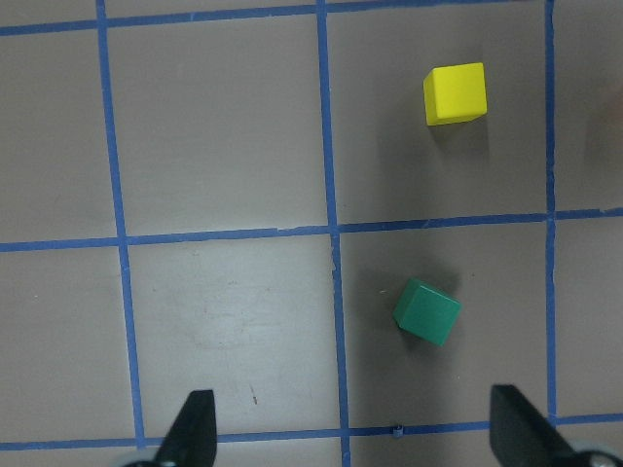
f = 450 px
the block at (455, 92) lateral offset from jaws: right by 12 cm
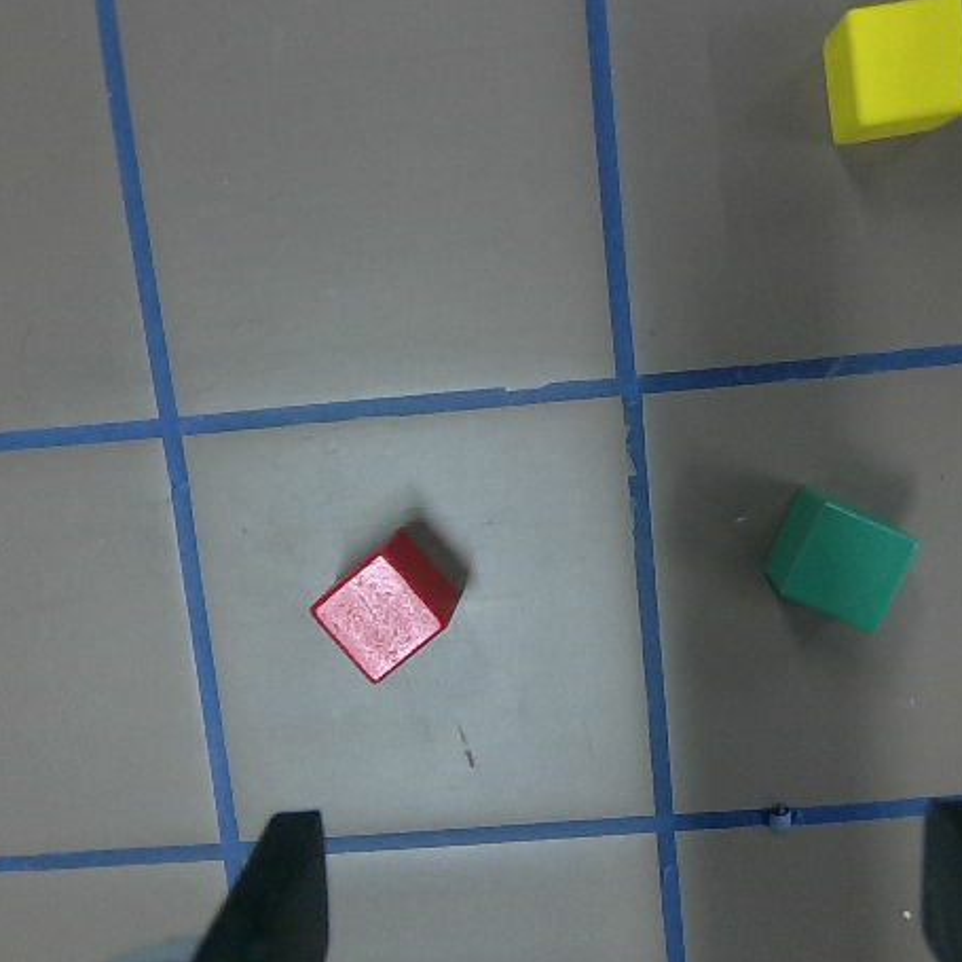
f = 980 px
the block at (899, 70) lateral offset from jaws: right by 14 cm
